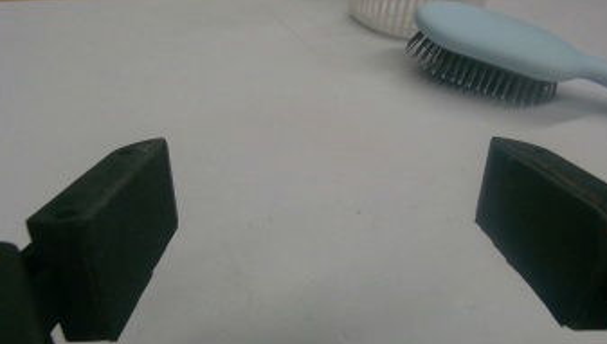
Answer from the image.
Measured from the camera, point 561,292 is 7.5 cm away.
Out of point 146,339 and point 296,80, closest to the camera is point 146,339.
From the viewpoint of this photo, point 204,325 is 13.6 cm away.
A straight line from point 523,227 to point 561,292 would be 1.6 cm long.
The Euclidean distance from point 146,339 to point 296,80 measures 19.6 cm.
